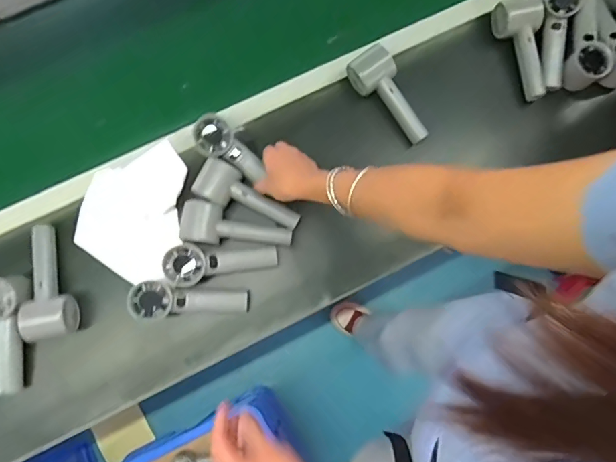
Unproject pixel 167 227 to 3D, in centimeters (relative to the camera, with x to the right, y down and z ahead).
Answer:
(-20.5, -0.4, 64.7)

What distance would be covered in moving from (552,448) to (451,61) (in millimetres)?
655

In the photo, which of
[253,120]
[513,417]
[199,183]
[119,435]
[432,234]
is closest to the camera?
[513,417]

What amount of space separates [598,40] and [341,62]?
15.48 inches

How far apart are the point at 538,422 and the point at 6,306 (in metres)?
0.646

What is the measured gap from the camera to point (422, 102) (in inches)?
31.49

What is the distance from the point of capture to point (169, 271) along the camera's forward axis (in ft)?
2.012

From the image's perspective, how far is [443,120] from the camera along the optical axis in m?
0.805

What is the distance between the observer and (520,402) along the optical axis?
0.217 meters

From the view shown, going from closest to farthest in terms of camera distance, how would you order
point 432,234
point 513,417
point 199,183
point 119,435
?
point 513,417, point 432,234, point 199,183, point 119,435

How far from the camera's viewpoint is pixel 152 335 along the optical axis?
0.666m

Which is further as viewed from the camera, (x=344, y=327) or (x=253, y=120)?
(x=344, y=327)

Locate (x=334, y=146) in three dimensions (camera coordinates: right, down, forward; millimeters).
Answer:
(43, -139, 723)

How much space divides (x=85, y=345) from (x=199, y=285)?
7.62 inches

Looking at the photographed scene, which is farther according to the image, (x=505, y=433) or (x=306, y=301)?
(x=306, y=301)

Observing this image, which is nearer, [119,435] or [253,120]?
[253,120]

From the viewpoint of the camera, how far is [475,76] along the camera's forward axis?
28.28 inches

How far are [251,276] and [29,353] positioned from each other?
1.084ft

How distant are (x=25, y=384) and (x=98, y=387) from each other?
0.310 ft

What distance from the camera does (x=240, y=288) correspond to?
25.76 inches

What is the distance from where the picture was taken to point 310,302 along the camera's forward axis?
67.1 centimetres

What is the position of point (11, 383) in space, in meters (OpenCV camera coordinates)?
(-0.410, 0.210, 0.612)

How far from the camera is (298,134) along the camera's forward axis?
72.4cm
